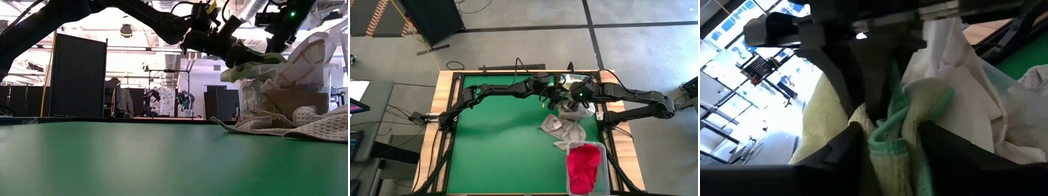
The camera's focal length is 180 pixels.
Q1. Does the green hem at pixel (x=888, y=147) lie closer than 1.6 inches to the tips of the claw?
A. No
B. Yes
A1. B

